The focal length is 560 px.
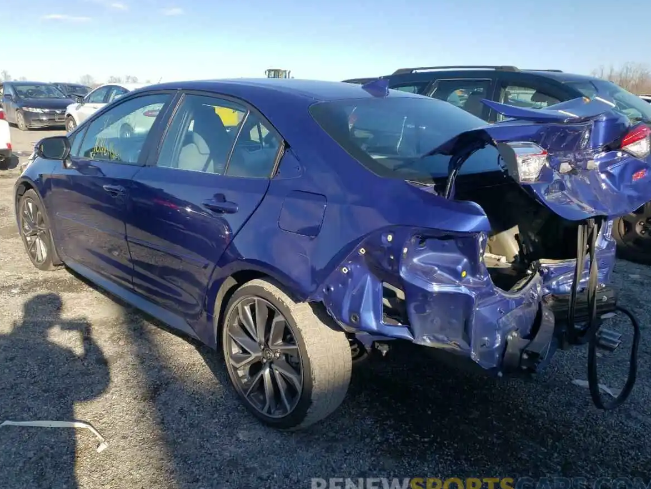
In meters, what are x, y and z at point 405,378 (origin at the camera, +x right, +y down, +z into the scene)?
(0.46, 0.77, 3.24)

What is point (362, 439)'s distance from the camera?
8.81 ft

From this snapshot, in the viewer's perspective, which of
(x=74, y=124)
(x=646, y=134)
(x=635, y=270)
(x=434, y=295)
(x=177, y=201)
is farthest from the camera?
(x=74, y=124)

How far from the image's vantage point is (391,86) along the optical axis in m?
6.79

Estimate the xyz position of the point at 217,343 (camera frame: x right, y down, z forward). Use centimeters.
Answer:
(-59, 54, 306)

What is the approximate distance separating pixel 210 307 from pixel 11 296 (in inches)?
91.2

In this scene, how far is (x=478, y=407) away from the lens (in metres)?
2.96

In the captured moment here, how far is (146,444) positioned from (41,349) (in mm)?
1327

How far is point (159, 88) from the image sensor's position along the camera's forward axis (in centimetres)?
356

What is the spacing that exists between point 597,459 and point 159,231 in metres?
2.50

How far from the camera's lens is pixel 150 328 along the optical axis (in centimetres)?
387

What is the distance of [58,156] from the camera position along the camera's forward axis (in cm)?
412

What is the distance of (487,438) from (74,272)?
380cm

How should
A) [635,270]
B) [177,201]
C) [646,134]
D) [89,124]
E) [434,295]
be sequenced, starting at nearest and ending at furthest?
[434,295]
[646,134]
[177,201]
[89,124]
[635,270]

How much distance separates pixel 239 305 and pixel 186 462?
0.77 meters

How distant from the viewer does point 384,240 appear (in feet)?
7.12

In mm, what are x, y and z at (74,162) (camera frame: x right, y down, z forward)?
(-1826, -594, 4084)

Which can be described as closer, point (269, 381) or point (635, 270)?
point (269, 381)

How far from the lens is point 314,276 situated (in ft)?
7.79

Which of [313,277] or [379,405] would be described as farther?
[379,405]

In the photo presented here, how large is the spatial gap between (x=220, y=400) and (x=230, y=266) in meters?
0.78

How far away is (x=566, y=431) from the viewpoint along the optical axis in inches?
109

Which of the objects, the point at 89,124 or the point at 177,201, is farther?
the point at 89,124
